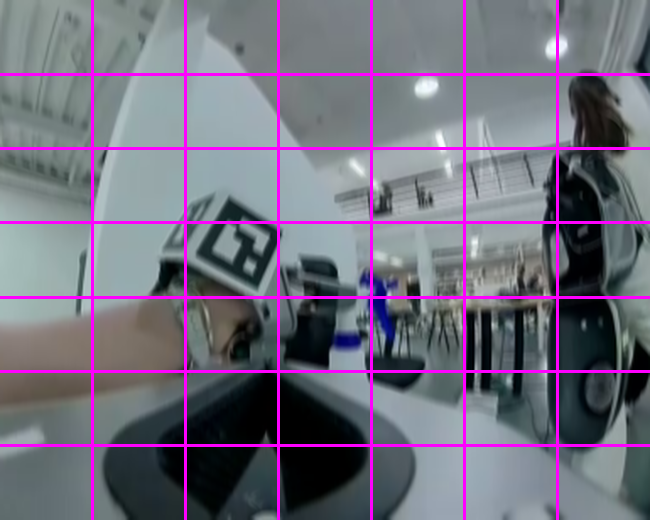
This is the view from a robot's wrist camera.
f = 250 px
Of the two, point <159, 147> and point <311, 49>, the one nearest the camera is point <159, 147>.
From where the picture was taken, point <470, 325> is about 2.09 metres away.
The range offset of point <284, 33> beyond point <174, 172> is 2.98 metres.
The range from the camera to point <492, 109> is 5.21 metres.
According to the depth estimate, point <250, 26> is 3.51 metres from the camera.
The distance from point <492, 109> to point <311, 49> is 4.43 metres.
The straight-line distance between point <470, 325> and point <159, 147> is 2.47 metres.
